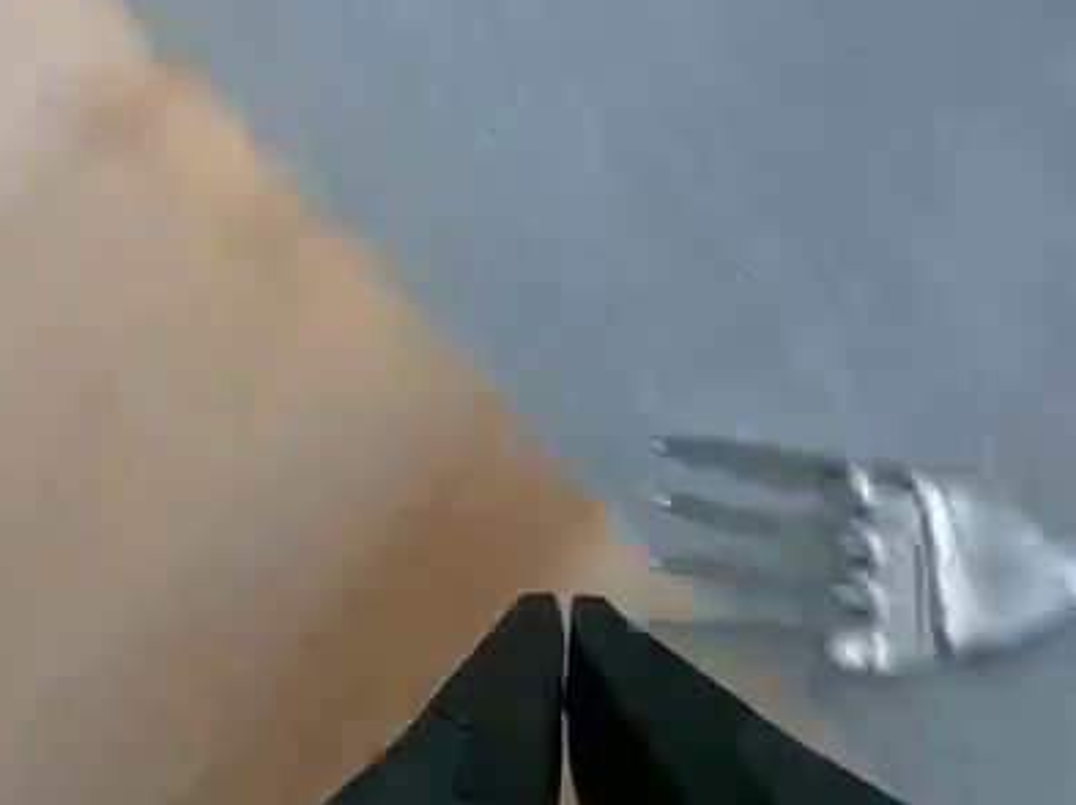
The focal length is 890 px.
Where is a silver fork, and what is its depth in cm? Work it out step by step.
Position in the image: (902, 565)
Edge pixels: (863, 672), (899, 467)
Apparent span = sqrt((899 - 863)^2 + (672 - 467)^2) = 208 px
True span ≈ 3.0 cm
Distance = focal length * true span / apparent span = 890 * 3.0 / 208 = 12.8 cm
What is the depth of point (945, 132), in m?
0.137
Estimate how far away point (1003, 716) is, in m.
0.125
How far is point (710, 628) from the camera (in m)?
0.122
